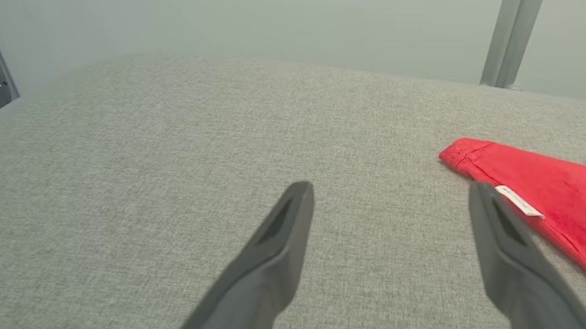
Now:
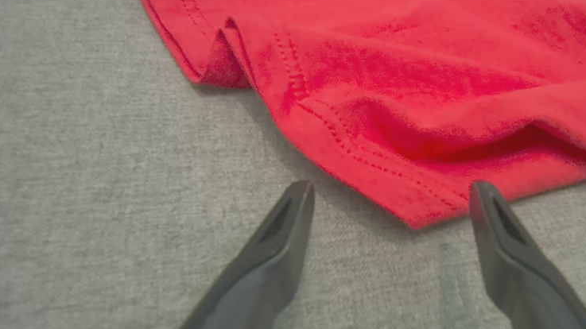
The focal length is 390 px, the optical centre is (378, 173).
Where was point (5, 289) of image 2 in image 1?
[462, 248]
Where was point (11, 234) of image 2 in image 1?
[456, 228]
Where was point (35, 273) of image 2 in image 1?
[471, 245]
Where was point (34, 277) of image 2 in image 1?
[471, 246]
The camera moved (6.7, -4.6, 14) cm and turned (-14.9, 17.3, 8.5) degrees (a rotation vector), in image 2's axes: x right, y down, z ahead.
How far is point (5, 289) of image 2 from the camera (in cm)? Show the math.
Match in image 1: (462, 248)
Lens distortion: too large to triangulate
Depth ≈ 8.7 cm
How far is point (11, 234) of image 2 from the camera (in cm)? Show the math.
Match in image 1: (456, 228)
Lens distortion: too large to triangulate
Depth ≈ 9.4 cm
